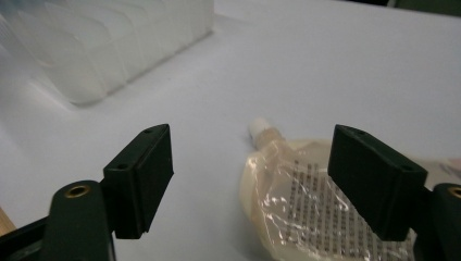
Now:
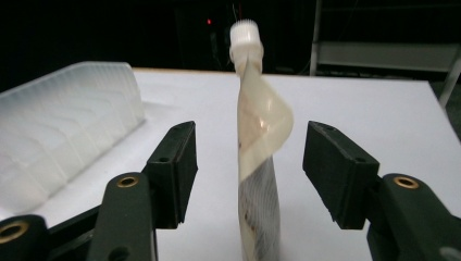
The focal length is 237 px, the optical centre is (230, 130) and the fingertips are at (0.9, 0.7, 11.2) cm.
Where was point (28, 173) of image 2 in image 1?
[90, 58]
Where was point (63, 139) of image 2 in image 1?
[129, 28]
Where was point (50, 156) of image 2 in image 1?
[114, 44]
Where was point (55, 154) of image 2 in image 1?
[120, 44]
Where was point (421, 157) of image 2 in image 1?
out of view
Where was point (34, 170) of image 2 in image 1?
[96, 56]
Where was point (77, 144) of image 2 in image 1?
[143, 38]
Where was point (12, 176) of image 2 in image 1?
[73, 57]
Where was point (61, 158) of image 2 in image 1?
[125, 50]
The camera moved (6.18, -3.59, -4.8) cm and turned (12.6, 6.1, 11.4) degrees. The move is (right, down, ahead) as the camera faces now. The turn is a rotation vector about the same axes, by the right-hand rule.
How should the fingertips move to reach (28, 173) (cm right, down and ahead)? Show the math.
Same point in image 1: (90, 58)
Lens distortion: small
Corrected for the turn = (90, 58) rotated by (-12.6, -6.1, -11.4) degrees = (51, 141)
Disparity in y = 141 − 173 = -32 px
Pixels from centre = 141 − 130 = 11 px
Depth = (focal length × move down − pixels from centre × move ahead) / disparity = (237 × (-3.59) − 11 × (-4.8)) / (-32) = (-850.83 − (-52.8)) / (-32) = -798.03 / (-32) = 24.9 cm
Right of the camera ≈ -21.4 cm
Down from the camera ≈ 4.6 cm
From the fingertips = (right, down, depth) − fingertips = (-21.4, 4.6, 24.9) − (0.9, 0.7, 11.2) = (-22.3, 3.9, 13.7) cm
Is that point where the fingertips would close? no
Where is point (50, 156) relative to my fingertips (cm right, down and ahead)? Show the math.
Same point in image 1: (114, 44)
Lens distortion: small
Corrected for the turn = (114, 44) rotated by (-12.6, -6.1, -11.4) degrees = (77, 123)
Disparity in y = 123 − 156 = -33 px
Pixels from centre = 123 − 130 = -7 px
Depth = (focal length × move down − pixels from centre × move ahead) / disparity = (237 × (-3.59) − (-7) × (-4.8)) / (-33) = (-850.83 − 33.6) / (-33) = -884.43 / (-33) = 26.8 cm
Right of the camera ≈ -20.5 cm
Down from the camera ≈ 3.0 cm
From the fingertips = (right, down, depth) − fingertips = (-20.5, 3.0, 26.8) − (0.9, 0.7, 11.2) = (-21.4, 2.3, 15.6) cm
Is that point where the fingertips would close? no
